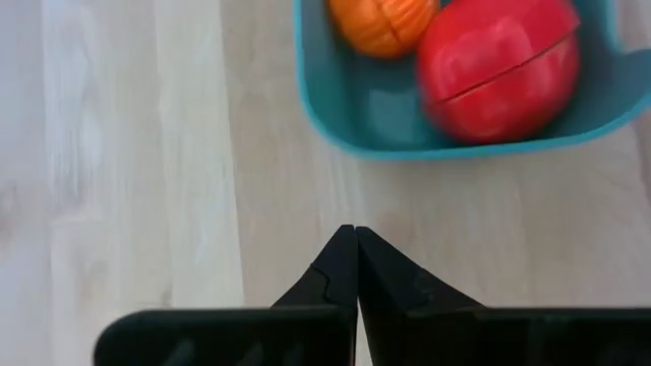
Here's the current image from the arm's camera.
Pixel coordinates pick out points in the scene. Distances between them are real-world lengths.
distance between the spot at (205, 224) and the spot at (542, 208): 16.8cm.
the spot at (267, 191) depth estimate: 17.7cm.
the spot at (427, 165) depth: 15.7cm.
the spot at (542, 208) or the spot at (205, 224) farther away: The spot at (205, 224).
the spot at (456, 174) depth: 15.3cm.
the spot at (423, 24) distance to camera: 12.5cm.
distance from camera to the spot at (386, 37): 12.8cm.
